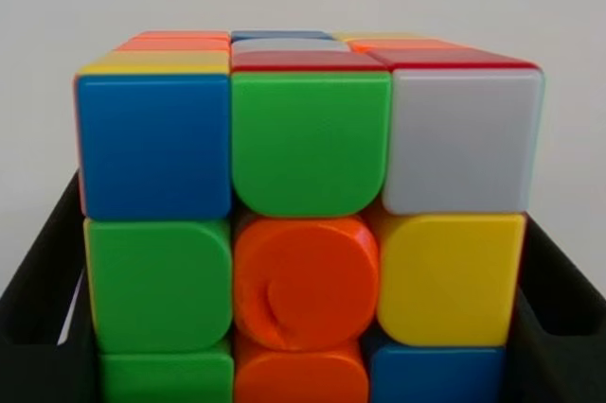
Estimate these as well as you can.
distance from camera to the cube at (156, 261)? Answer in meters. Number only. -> 0.079
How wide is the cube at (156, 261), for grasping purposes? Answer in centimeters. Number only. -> 1.8
